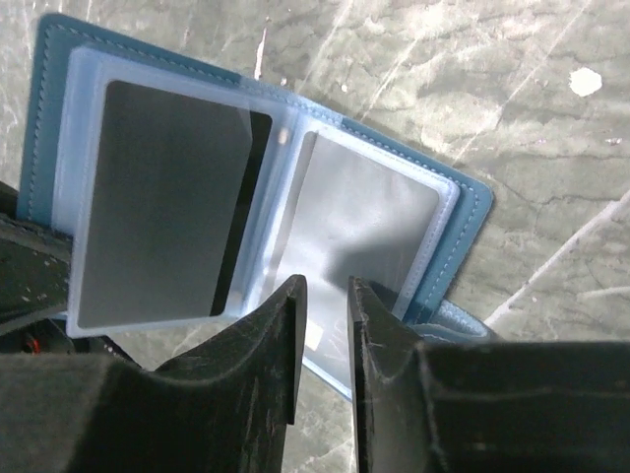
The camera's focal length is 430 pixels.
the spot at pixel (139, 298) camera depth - 16 centimetres.
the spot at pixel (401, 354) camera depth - 8 centimetres.
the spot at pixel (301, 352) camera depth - 17 centimetres.
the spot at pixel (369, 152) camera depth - 14 centimetres.
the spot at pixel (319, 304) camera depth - 17 centimetres.
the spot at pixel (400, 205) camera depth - 14 centimetres.
